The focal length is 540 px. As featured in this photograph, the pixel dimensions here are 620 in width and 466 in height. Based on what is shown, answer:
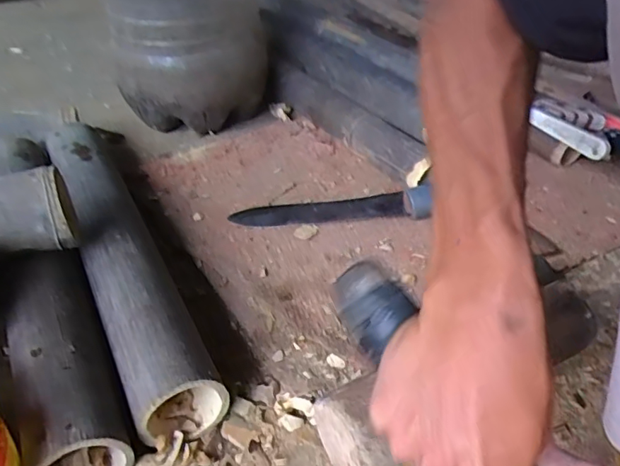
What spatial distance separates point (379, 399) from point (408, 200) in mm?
413

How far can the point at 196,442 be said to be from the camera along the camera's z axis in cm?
43.4

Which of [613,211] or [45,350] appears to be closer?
[45,350]

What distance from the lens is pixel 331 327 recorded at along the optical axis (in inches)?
21.02

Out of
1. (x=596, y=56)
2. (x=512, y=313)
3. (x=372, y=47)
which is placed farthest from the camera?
(x=372, y=47)

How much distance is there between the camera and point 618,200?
0.69m

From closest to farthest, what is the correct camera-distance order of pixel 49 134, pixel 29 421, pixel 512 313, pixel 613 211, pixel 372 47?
pixel 512 313 → pixel 29 421 → pixel 613 211 → pixel 49 134 → pixel 372 47

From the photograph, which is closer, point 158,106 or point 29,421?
point 29,421

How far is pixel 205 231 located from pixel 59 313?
22.2 centimetres

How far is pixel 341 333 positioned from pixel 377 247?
5.47 inches

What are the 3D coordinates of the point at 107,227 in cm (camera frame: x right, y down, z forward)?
(-21.0, -0.5, 55.9)

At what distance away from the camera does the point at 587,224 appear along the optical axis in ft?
2.15

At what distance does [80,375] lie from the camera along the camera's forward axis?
0.41 m

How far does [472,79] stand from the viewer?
0.952ft

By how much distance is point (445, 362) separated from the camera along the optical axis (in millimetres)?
249

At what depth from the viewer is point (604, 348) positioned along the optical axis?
507 mm

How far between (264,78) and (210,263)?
400mm

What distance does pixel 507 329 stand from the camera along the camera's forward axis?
0.24m

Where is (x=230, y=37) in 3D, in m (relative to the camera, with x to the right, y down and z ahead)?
(-0.115, -0.283, 0.781)

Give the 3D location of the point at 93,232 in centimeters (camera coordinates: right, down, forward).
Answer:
(-22.0, 0.0, 55.1)

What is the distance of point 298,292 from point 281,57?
1.685 ft

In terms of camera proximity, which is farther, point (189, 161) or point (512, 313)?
point (189, 161)

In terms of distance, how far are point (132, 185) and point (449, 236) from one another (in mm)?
554
